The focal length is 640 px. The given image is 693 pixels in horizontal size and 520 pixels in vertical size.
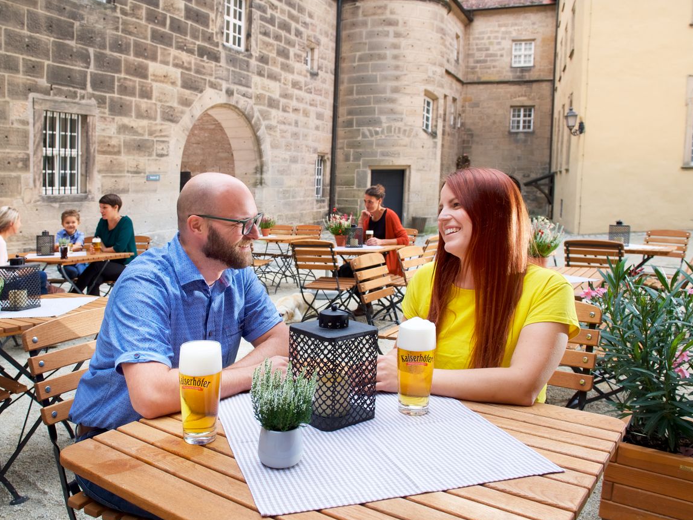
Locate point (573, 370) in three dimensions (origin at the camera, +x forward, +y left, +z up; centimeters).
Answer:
(401, -141, -69)

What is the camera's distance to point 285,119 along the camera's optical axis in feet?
49.8

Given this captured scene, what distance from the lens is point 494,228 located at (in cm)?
205

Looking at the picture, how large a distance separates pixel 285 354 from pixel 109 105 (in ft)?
29.5

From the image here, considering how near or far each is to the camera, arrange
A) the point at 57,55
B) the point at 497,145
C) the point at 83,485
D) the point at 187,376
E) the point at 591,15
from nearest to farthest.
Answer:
the point at 187,376, the point at 83,485, the point at 57,55, the point at 591,15, the point at 497,145

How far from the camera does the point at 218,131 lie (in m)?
16.9

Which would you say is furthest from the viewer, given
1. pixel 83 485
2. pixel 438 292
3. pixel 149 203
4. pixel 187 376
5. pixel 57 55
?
pixel 149 203

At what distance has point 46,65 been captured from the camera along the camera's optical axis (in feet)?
29.5

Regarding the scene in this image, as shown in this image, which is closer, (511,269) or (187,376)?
(187,376)

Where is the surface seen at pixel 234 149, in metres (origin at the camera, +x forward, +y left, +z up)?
(14.52, 2.53, 2.50)

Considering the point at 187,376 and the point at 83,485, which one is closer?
the point at 187,376

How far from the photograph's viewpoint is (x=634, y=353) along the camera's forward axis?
2.62 meters

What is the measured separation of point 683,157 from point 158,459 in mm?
17155

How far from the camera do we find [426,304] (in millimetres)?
2263

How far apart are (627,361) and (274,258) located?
7.00 metres

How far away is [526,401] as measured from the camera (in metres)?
1.86

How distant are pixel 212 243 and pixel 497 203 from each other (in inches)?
36.4

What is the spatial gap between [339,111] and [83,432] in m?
16.6

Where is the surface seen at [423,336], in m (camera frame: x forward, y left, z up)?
(1.61, -0.19, -0.19)

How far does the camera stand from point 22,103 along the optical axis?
8702mm

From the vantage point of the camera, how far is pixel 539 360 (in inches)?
74.0

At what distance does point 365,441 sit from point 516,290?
2.54 feet

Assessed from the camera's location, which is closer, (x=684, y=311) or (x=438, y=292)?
(x=438, y=292)
